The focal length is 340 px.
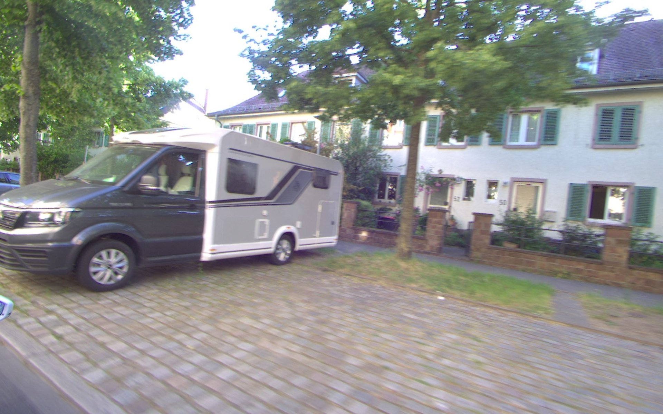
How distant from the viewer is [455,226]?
14.5 m

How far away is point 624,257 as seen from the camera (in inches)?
353

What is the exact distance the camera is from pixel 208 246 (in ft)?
19.5

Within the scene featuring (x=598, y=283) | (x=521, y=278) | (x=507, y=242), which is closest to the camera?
(x=521, y=278)

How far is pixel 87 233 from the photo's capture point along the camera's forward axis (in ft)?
14.6

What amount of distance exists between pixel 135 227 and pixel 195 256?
1107 mm

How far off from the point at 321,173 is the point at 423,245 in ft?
16.5

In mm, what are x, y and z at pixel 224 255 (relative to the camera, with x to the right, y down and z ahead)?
(-1999, 701, 6256)

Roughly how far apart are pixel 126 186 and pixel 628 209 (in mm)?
15197

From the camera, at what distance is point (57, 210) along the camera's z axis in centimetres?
425

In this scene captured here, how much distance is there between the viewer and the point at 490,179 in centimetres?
1437

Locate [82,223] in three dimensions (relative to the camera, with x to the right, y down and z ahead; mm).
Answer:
(-3233, 92, 4389)

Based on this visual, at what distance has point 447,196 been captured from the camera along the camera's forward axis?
15453mm

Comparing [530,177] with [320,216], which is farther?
[530,177]

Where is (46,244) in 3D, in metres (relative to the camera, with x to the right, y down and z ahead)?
(-3.48, 0.33, 4.14)

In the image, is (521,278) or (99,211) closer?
(99,211)

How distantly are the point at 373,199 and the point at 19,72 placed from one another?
1343cm

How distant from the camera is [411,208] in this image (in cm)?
840

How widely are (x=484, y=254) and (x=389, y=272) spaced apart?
4.57 m

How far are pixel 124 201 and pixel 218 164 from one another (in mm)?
1636

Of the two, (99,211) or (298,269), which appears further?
(298,269)

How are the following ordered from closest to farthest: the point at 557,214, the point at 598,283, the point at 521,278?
the point at 521,278 < the point at 598,283 < the point at 557,214

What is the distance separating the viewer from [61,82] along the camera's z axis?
26.2 ft
